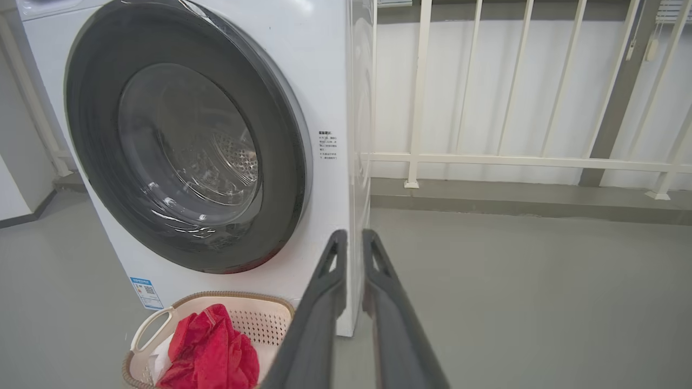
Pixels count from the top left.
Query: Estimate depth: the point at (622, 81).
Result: 1041 millimeters
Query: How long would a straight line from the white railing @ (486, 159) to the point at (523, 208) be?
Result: 264 millimeters
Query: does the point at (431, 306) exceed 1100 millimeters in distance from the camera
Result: nope
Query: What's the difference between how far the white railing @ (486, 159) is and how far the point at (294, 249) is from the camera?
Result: 643 millimeters
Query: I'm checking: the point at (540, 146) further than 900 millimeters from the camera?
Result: yep
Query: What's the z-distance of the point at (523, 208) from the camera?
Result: 1138 millimeters
